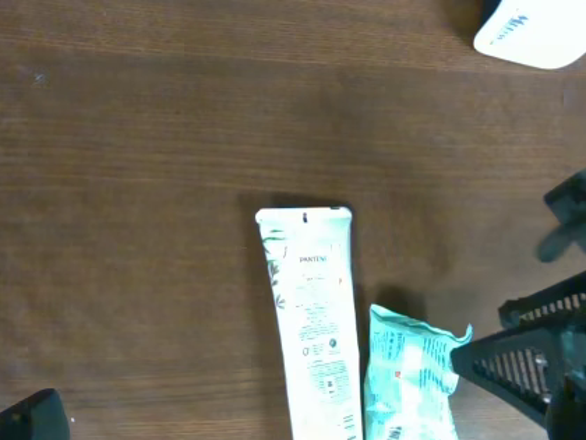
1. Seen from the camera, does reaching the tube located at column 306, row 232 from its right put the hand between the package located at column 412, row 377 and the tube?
Yes.
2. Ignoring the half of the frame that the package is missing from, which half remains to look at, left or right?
Right.
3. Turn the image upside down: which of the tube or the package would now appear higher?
The package.
